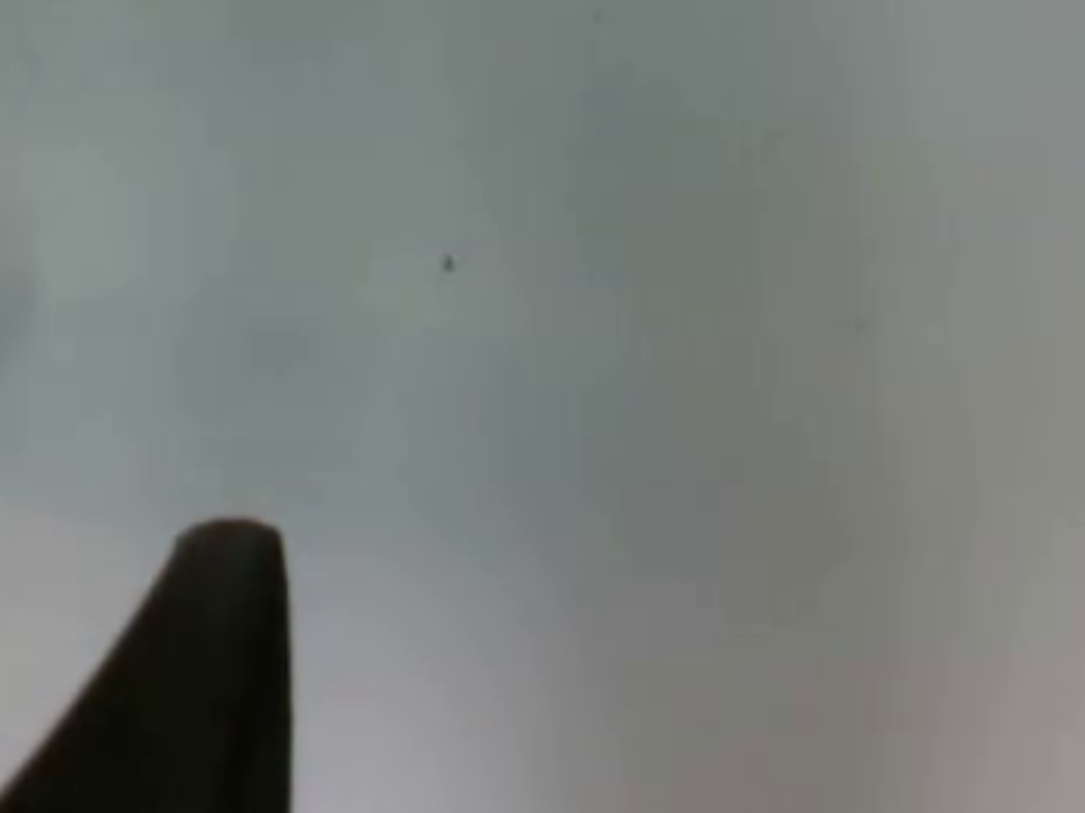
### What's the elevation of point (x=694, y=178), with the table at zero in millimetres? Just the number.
0

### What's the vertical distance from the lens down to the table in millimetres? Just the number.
348

